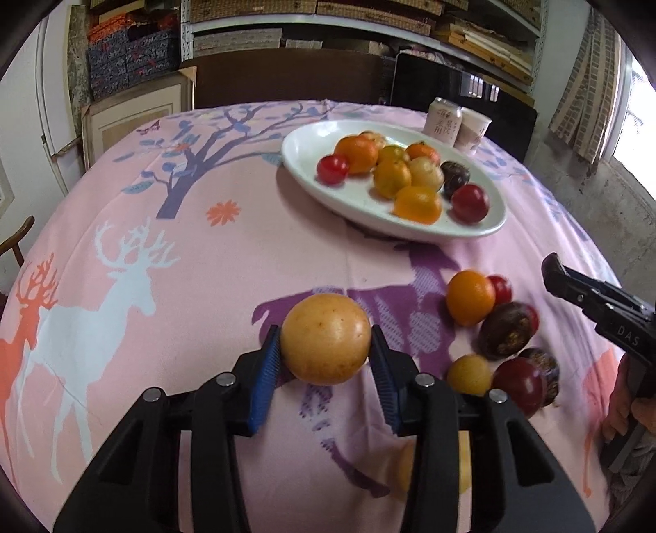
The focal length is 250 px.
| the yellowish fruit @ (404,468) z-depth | 3 inches |
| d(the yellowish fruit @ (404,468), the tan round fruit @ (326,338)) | 3 inches |
